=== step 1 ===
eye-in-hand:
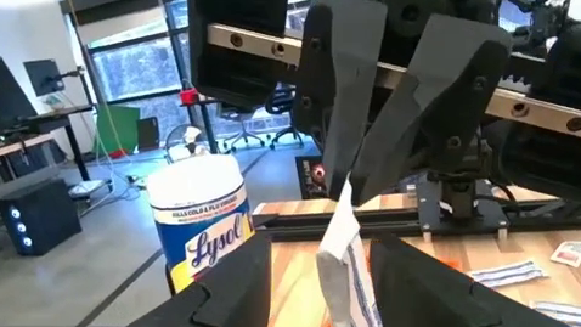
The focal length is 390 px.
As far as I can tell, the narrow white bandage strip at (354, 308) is 107 mm from the camera.
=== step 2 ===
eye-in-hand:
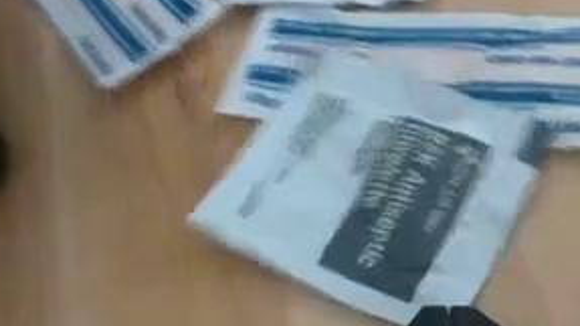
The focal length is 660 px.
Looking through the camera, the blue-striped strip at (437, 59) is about 148 mm away.
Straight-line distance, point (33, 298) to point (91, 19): 81 mm.
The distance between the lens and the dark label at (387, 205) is 131 mm.
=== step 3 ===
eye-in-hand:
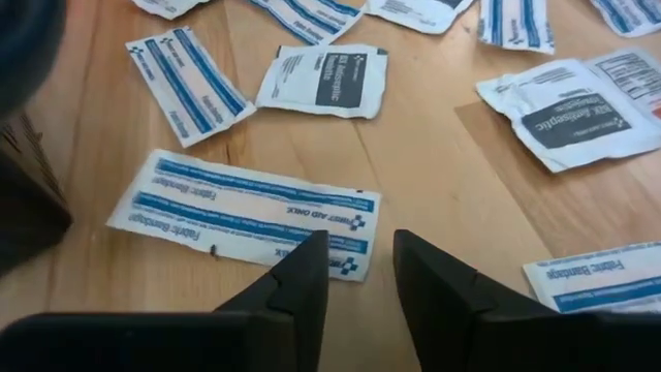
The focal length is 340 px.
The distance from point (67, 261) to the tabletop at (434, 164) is 140 mm.
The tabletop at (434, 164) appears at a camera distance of 131 mm.
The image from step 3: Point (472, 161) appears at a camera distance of 131 mm.
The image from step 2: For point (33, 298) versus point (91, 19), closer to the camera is point (33, 298).
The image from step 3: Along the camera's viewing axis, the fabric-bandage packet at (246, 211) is 125 mm out.
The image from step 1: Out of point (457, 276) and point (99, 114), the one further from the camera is point (99, 114).
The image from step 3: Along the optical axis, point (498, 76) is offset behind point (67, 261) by 37 mm.
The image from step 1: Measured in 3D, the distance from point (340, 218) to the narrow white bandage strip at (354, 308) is 26 mm.
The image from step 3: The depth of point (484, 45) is 168 mm.
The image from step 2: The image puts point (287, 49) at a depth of 164 mm.
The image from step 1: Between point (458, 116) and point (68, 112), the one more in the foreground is point (458, 116).
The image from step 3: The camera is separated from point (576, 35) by 167 mm.
